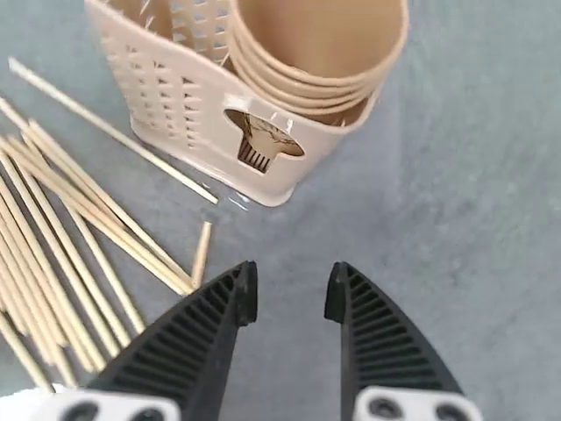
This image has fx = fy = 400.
Which is closer to the camera if you compare the beige slotted basket at column 183, row 106 and the point at column 284, row 106?
=> the point at column 284, row 106
Pick the farther one: the point at column 190, row 253 or the point at column 253, row 68.
=> the point at column 190, row 253
Find the depth of the point at column 55, row 90.
=> approximately 317 millimeters
How far away does the point at column 89, row 239 sit from the point where this was shot?
=> approximately 295 millimeters
At what distance from the camera does the point at column 337, row 299 appear?
=> approximately 123 millimeters
what's the real distance the beige slotted basket at column 183, row 106 to the point at column 521, row 292
=> approximately 336 millimeters
How far away from the viewer does the point at column 521, row 292 sit?
=> approximately 364 millimeters
